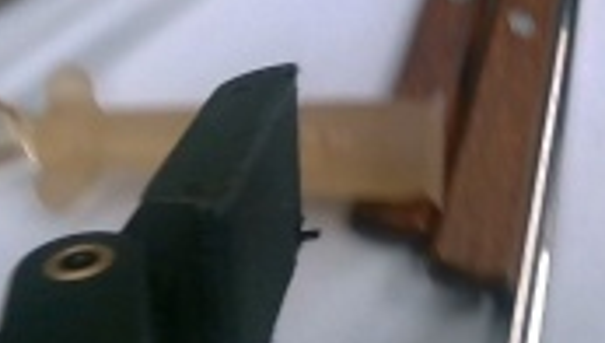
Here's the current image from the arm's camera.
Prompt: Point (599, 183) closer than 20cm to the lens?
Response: yes

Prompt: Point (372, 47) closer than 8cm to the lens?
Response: no

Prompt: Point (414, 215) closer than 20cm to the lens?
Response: yes

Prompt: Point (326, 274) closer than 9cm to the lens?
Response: no

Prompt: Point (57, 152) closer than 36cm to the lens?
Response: yes

